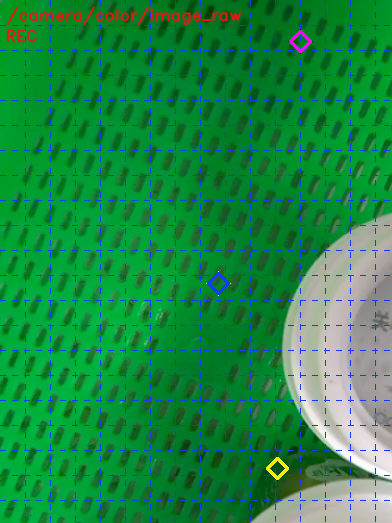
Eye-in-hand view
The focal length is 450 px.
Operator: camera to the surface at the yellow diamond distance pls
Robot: 6.3 inches.
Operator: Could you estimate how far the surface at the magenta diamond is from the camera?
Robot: 7.4 inches.
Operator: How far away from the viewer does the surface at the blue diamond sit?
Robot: 7.3 inches.
